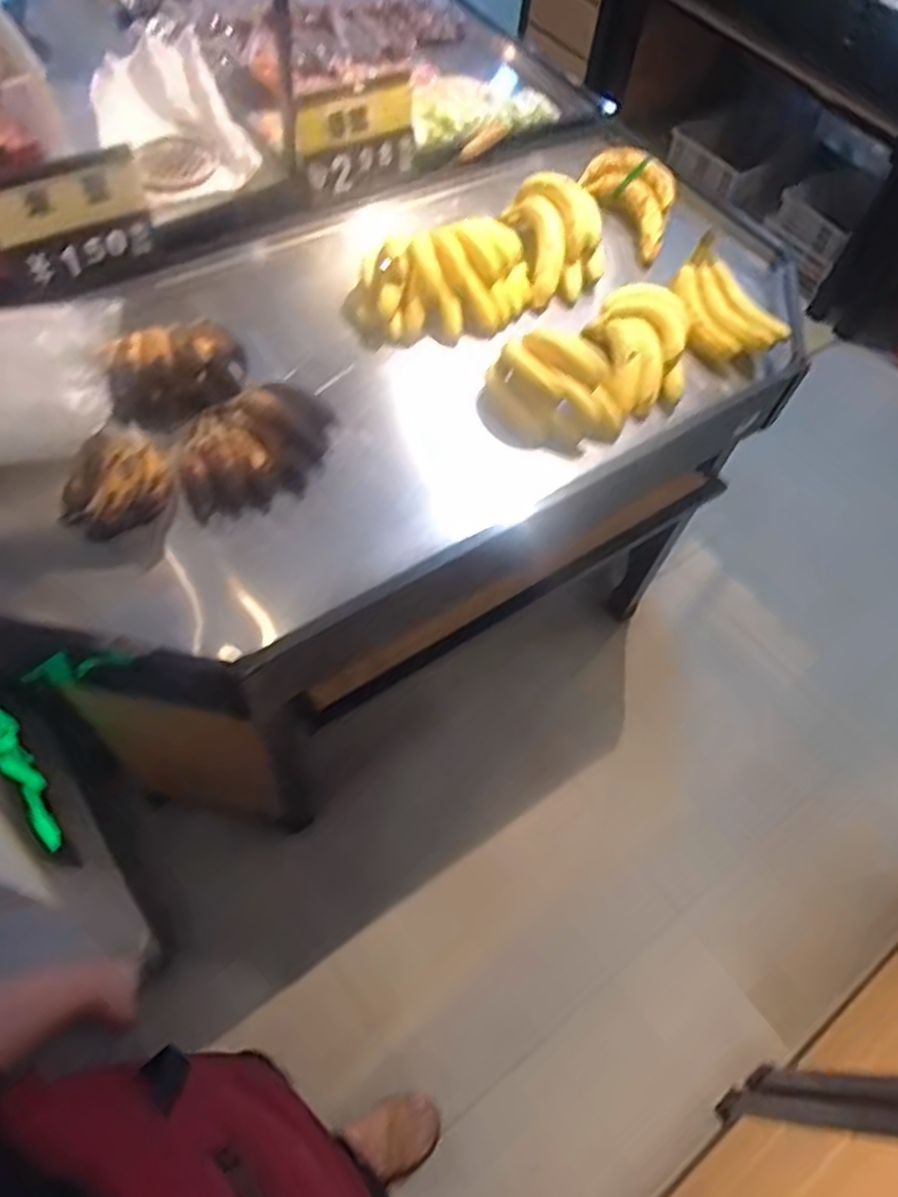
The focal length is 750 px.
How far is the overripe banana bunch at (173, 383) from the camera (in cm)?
102.2
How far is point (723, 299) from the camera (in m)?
1.137
